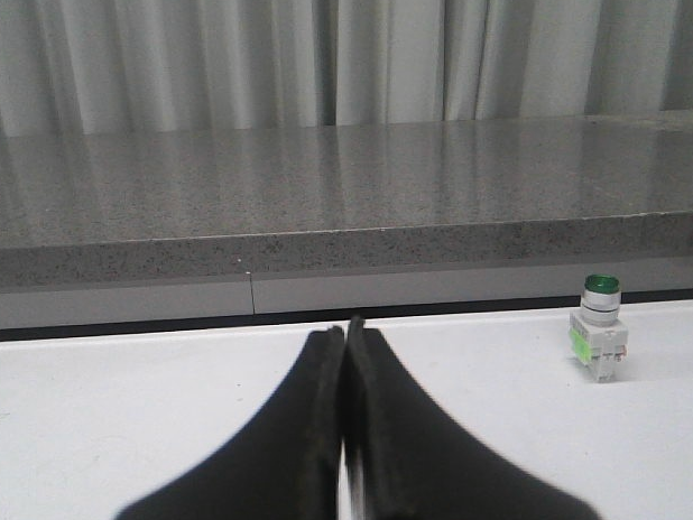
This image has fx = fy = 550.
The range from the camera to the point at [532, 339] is 0.50 m.
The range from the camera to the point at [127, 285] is 0.53 m.
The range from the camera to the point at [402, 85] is 1.05 m.
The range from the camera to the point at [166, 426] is 0.42 m.
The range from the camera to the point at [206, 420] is 0.42 m.
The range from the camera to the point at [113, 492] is 0.36 m.
